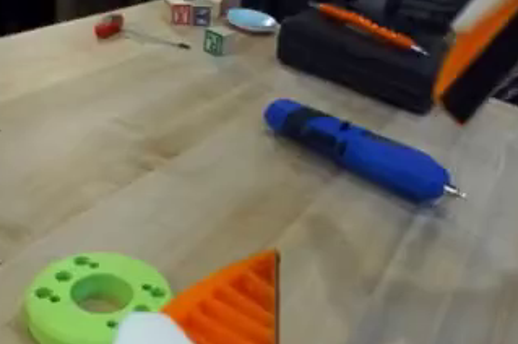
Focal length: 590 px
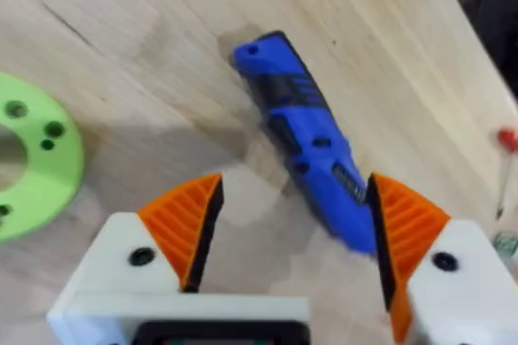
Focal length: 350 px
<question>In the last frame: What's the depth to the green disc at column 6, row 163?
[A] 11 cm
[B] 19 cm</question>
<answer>[B] 19 cm</answer>
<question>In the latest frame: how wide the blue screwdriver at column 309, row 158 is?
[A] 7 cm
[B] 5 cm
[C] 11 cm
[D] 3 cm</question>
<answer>[B] 5 cm</answer>
